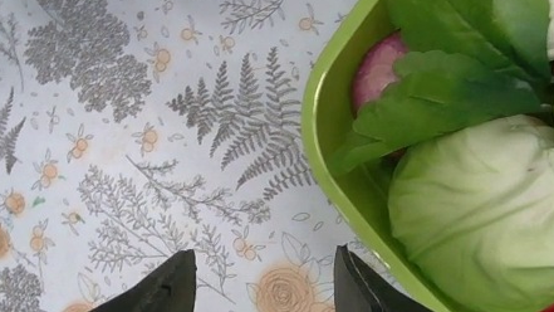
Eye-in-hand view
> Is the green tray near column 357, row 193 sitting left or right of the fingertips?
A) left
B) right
B) right
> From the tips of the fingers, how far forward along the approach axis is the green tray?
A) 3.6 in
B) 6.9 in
A) 3.6 in
